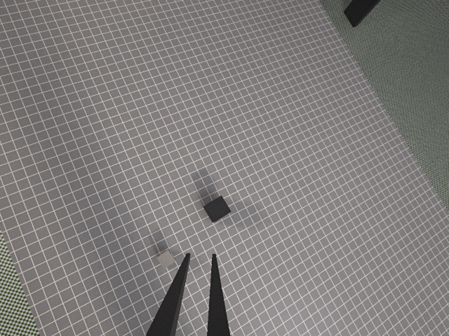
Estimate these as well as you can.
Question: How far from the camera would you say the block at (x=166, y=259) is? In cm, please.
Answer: roughly 40.3 cm

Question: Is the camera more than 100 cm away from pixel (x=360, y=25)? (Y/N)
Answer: Y

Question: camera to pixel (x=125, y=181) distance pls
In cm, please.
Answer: roughly 43.8 cm

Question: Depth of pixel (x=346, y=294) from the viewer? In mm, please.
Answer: roughly 473 mm

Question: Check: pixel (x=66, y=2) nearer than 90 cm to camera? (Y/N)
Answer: Y

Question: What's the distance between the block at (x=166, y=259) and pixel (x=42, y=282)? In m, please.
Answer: roughly 0.180 m

